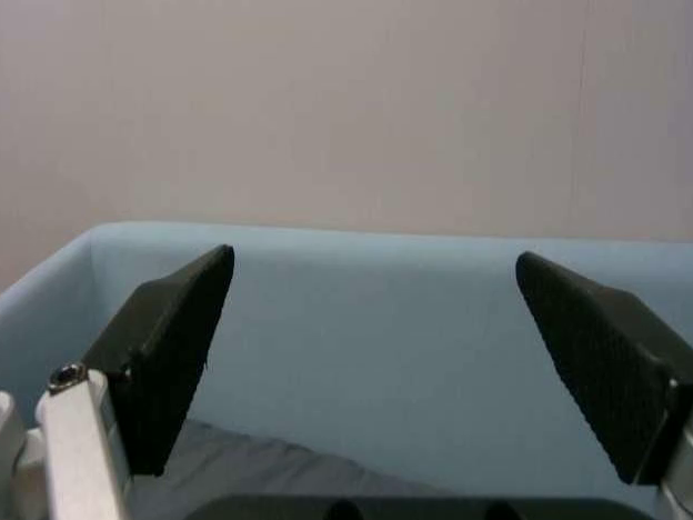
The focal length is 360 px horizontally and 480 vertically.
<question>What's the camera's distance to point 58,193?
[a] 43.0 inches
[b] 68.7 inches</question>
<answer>a</answer>
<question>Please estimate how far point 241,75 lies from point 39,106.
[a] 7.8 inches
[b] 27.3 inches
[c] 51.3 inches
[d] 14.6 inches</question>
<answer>b</answer>
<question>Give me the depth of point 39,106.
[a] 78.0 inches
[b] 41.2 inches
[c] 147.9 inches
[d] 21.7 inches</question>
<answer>b</answer>
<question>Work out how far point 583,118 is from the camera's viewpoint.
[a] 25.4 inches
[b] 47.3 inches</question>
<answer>a</answer>
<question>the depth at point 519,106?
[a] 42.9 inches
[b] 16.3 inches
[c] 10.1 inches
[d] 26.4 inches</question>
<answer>d</answer>
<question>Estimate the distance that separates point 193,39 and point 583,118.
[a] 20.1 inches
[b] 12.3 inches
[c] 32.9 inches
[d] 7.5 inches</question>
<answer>c</answer>
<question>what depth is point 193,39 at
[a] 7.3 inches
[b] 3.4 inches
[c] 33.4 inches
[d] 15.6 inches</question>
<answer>c</answer>
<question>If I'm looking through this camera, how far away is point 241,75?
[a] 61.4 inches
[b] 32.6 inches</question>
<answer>b</answer>
